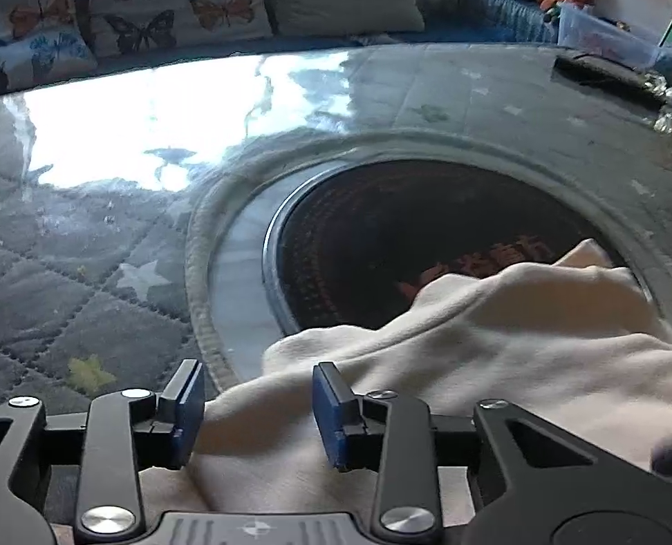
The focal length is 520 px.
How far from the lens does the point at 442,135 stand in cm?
39.8

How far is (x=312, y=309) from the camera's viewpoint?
0.794 ft

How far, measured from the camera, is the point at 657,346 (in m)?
0.21

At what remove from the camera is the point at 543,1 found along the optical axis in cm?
166.5

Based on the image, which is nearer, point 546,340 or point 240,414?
point 240,414

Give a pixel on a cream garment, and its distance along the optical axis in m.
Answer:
(518, 336), 0.219 m

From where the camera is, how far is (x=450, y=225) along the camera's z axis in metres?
0.31

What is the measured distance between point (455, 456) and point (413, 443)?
0.02m

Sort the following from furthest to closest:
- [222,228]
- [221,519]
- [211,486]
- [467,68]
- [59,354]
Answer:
[467,68] → [222,228] → [59,354] → [211,486] → [221,519]

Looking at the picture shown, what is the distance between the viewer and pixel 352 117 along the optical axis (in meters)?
0.40

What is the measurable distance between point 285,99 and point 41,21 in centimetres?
131.2

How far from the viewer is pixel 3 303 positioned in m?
0.21

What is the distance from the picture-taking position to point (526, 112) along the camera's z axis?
46.6 centimetres

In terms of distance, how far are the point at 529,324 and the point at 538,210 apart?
0.14 m

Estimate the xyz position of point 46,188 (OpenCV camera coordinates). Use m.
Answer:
(-0.181, -0.052, 0.285)

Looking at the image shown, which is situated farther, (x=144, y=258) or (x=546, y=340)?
(x=144, y=258)

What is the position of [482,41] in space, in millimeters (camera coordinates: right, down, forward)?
(588, -866, 1778)

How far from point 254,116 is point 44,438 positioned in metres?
0.34
